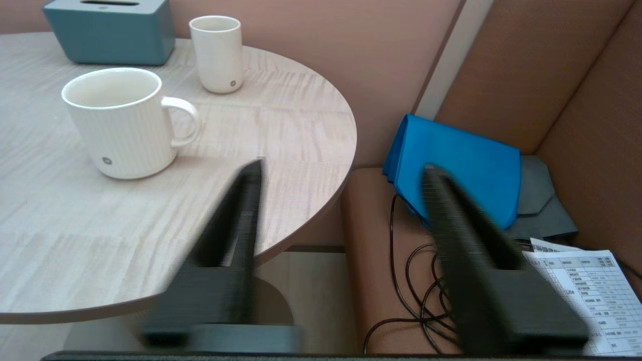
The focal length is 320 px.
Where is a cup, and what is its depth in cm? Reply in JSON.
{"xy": [123, 123], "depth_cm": 31.0}
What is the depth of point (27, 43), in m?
0.602
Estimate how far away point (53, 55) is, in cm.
57.0
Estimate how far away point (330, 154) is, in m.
0.422
